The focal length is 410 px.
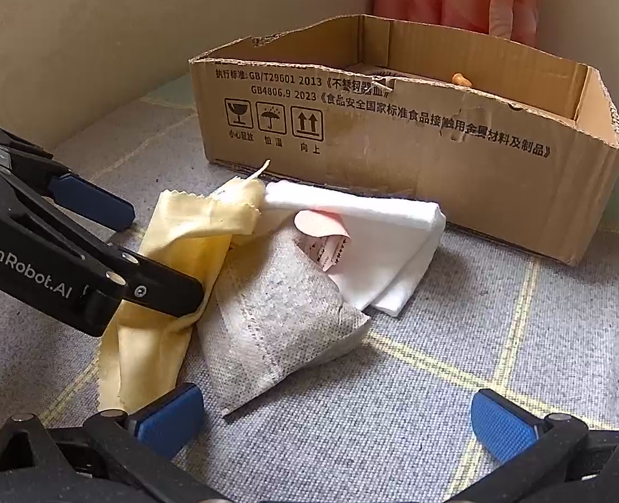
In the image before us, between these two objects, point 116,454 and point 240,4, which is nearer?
point 116,454

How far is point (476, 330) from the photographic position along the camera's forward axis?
0.171 meters

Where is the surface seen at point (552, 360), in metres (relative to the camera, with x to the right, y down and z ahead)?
(0.107, 0.046, 0.155)

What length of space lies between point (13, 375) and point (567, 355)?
0.854 feet

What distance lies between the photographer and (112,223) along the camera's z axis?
0.224 meters

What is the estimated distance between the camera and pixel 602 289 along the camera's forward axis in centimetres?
18.4

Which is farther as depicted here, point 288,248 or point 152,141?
point 152,141

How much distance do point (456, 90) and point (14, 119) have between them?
376 mm

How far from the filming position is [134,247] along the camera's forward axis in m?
0.222

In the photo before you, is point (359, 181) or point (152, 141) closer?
point (359, 181)

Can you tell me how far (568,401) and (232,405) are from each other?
136 mm

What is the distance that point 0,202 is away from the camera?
0.320 feet

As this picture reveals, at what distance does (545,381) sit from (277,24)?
0.616 metres

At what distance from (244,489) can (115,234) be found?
171 millimetres

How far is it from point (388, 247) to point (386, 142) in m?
0.062

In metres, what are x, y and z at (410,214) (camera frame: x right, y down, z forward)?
(0.041, -0.016, 0.168)

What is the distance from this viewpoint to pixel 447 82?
39.3 centimetres

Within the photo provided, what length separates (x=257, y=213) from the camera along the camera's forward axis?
6.75 inches

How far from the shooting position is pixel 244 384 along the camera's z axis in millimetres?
146

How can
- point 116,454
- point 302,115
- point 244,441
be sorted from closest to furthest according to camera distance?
point 116,454, point 244,441, point 302,115

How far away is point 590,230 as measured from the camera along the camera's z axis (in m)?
0.172

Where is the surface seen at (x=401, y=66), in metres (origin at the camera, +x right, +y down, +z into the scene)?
(0.095, -0.201, 0.407)

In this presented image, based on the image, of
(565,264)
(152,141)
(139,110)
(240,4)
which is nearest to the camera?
(565,264)
